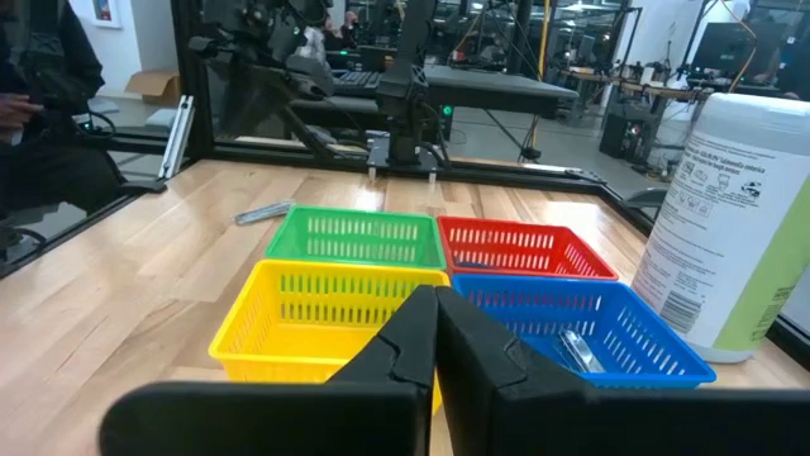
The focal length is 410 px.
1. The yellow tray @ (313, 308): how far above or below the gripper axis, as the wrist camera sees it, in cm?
12.4 centimeters down
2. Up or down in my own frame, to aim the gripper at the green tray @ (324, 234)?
down
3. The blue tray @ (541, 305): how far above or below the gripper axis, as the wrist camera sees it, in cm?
12.6 centimeters down
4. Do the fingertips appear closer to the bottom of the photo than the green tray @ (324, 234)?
yes
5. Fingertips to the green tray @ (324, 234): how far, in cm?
approx. 34.4 centimeters
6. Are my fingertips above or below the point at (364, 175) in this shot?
below
